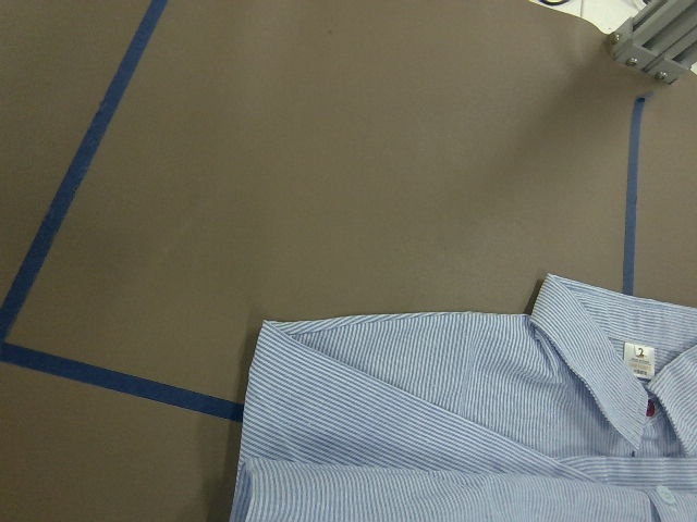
The surface at <536, 337> has a depth from the camera of 34.6 cm.
The surface at <282, 190> lies at roughly 33.7 cm from the camera.
Along the camera's viewing axis, the surface at <252, 378> is 29.4 cm out.
Comparing how far the surface at <613, 177> and the surface at <425, 433> are from the camera, the farther is the surface at <613, 177>.
The distance between the camera and the surface at <81, 78> comes out to 32.3 cm.
The surface at <592, 434> has a depth from the camera of 33.9 cm.
